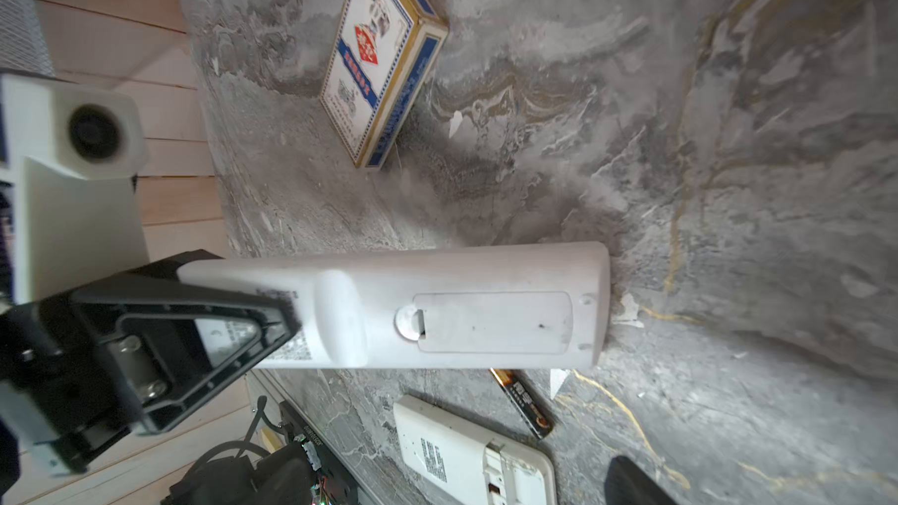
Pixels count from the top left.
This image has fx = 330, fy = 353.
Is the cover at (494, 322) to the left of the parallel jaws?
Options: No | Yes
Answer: No
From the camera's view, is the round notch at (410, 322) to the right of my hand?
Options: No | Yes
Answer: No
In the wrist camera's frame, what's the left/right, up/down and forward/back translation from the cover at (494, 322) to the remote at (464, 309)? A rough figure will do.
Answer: left 0.01 m, then up 0.00 m, then forward 0.00 m
